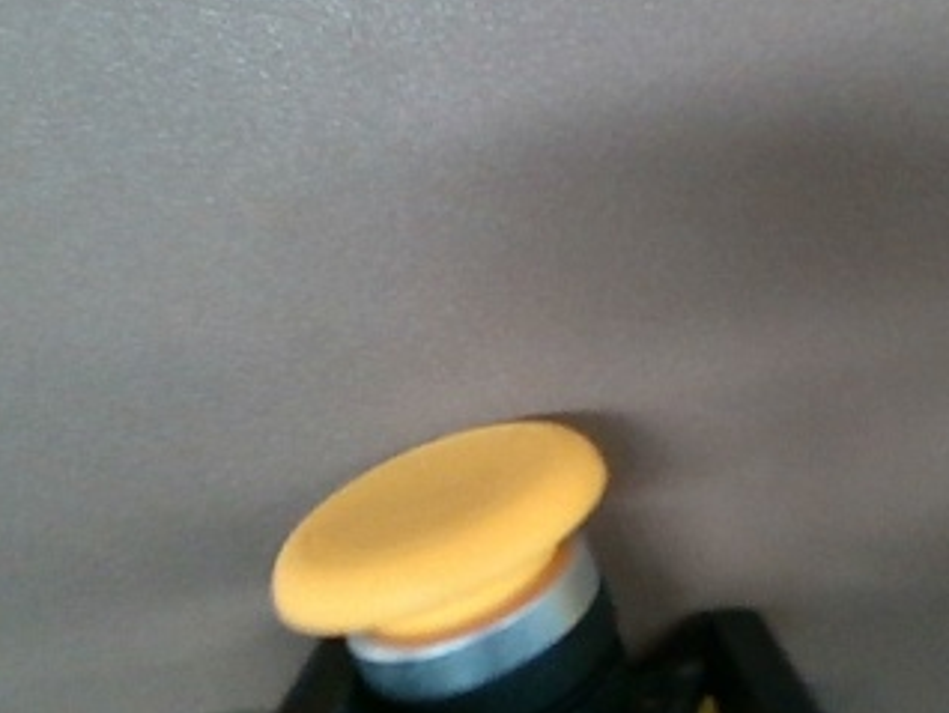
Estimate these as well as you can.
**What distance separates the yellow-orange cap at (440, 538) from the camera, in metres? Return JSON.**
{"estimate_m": 0.127}

